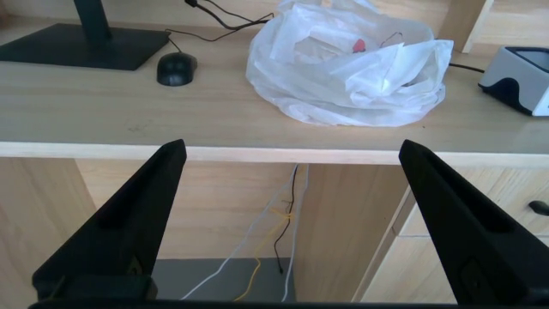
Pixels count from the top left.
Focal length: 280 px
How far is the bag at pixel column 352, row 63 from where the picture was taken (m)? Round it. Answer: 0.31 meters.
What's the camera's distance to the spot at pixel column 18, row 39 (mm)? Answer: 480 millimeters.
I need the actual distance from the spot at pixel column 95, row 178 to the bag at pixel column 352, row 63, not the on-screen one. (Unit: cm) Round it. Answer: 92 centimeters.
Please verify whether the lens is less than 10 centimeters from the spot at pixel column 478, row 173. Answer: No.
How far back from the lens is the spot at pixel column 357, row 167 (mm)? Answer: 536 millimeters.
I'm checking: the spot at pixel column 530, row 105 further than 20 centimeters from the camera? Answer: Yes.
